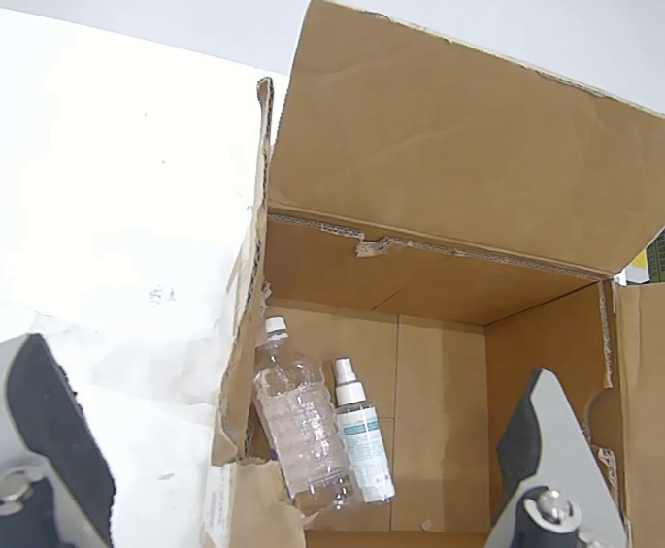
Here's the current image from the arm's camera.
Input: Camera-to-spot at column 321, row 151 range?
Output: 30.1 centimetres
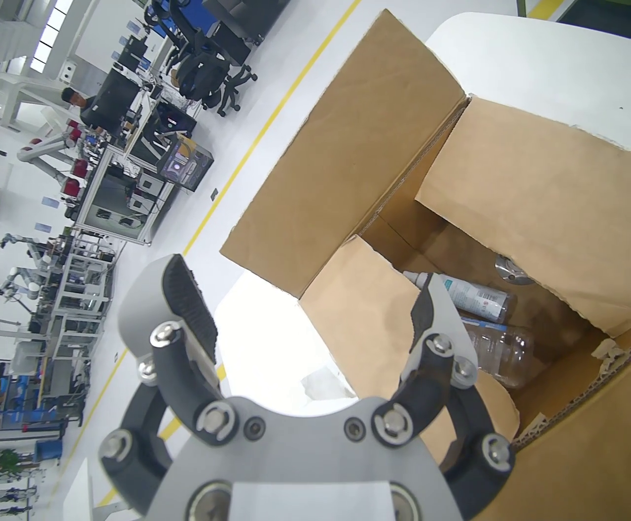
Input: Camera-to-spot at column 95, row 433 range?
Output: 286.0 centimetres
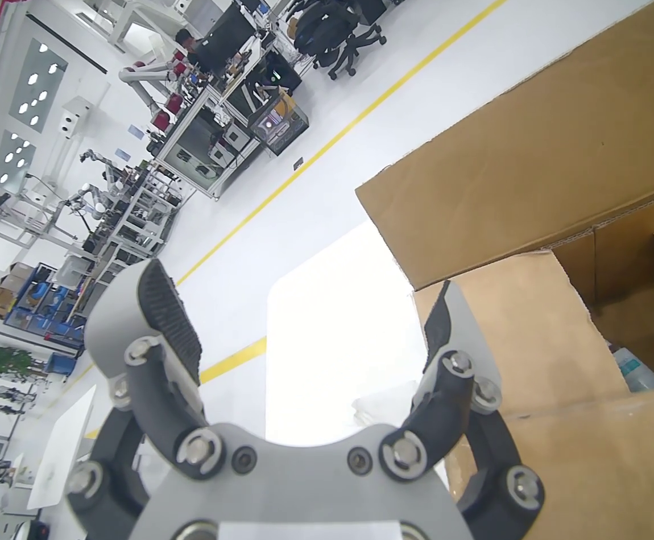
Input: Camera-to-spot at column 359, row 315 range?
Output: 52.2 centimetres
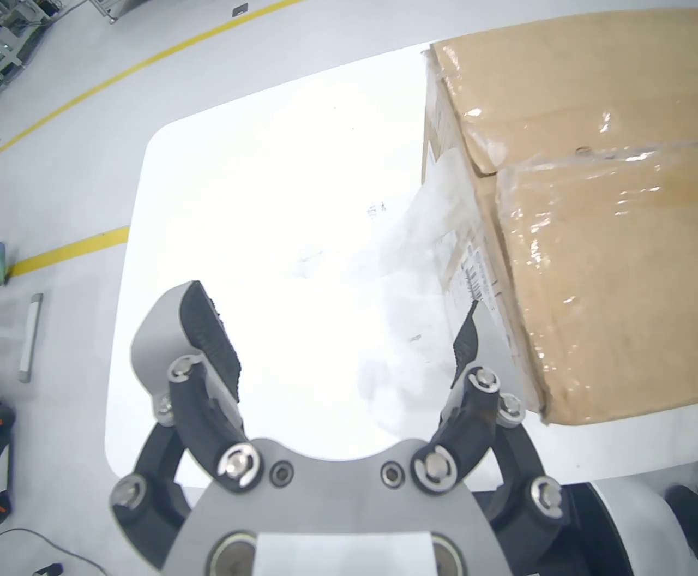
Input: Camera-to-spot at column 351, row 305 range?
Output: 30.9 centimetres
